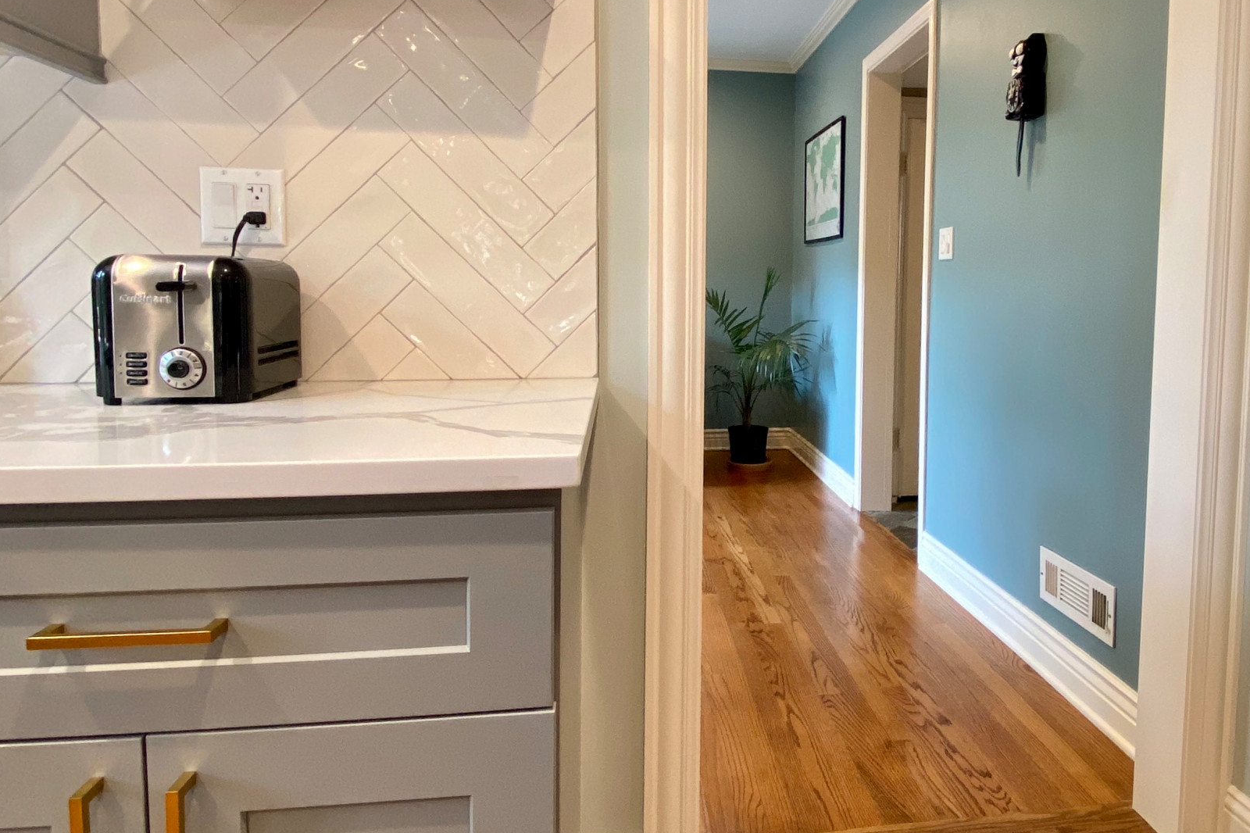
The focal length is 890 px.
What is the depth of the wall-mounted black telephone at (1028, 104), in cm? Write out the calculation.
Edges: (1032, 33), (1019, 176)
Physical size across the view ≈ 37.9 cm
Size in the image = √((1032 - 1019)² + (176 - 33)²) = 144 px
Depth = focal length · physical size / size in the image = 890 · 37.9 / 144 = 234.2 cm
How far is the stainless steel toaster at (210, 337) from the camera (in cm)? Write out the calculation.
Edges: (93, 328), (301, 328)
Physical size across the view ≈ 25.4 cm
Size in the image = 301 - 93 = 208 px
Depth = focal length · physical size / size in the image = 890 · 25.4 / 208 = 108.7 cm
